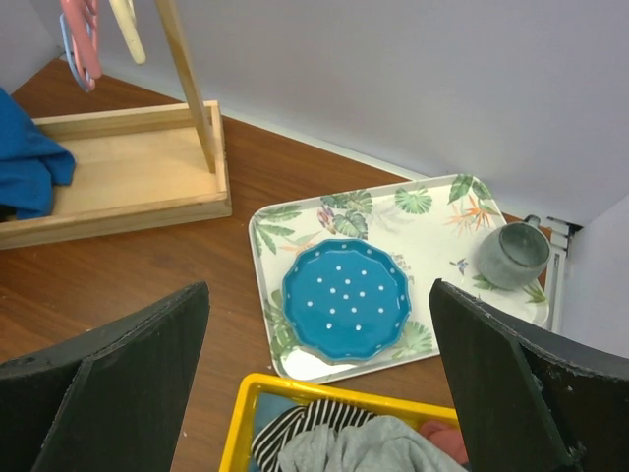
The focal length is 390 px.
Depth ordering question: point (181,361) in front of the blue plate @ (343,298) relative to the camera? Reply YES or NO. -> YES.
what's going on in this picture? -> a gripper is over a brown wood-look surface with a blue plate and a grey mug on a leafy patterned tray, a yellow bin of cloth items below, and a wooden rack with hangers at the upper left.
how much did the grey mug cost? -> there's no way to tell the mug's price from the photo.
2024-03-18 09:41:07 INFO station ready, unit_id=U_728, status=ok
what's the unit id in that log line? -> U_728
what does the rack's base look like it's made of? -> light-coloured wood
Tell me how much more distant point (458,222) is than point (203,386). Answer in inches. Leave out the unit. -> 6.0
